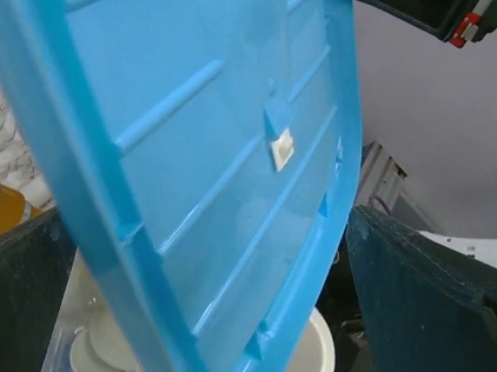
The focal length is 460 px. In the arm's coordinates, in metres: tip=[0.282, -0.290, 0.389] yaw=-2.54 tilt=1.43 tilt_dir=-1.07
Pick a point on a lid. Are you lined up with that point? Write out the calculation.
Lid: at (169, 46)
Spot straight below the gripper: (190, 232)
Error right in the image ≈ -0.027 m
Error up in the image ≈ 0.047 m
Image right, in the arm's axes = (cos(yaw), sin(yaw)) = (cos(-2.54), sin(-2.54)) = (-0.824, -0.566)
Image up, in the arm's axes = (-sin(yaw), cos(yaw)) = (0.566, -0.824)
Move = error right × image right + error up × image up = -0.027 × (-0.824, -0.566) + 0.047 × (0.566, -0.824) = (0.049, -0.023) m
Goal = tip + move = (0.282, -0.290) + (0.049, -0.023) = (0.331, -0.313) m
Length of the move = √(0.049² + (-0.023)²) = 0.054 m
Lined up (within 0.02 m)? 0.054 ≥ 0.02, so no
